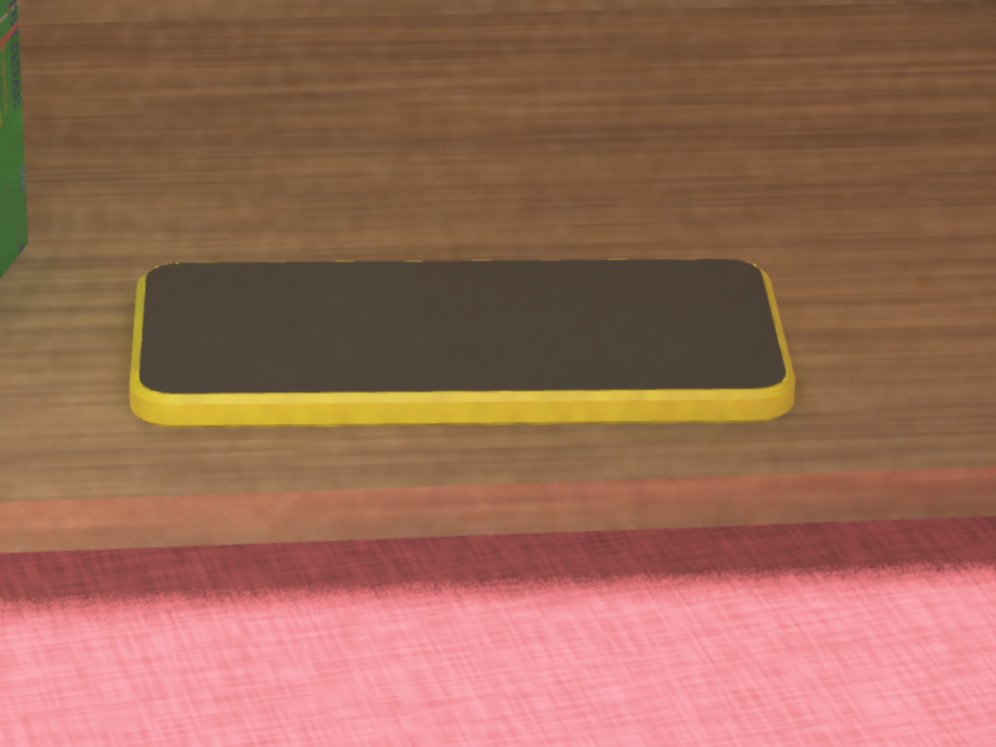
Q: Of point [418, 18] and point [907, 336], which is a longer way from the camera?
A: point [418, 18]
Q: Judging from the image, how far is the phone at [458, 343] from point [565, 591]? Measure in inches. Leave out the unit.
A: 3
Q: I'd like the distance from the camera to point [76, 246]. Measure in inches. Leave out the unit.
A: 37
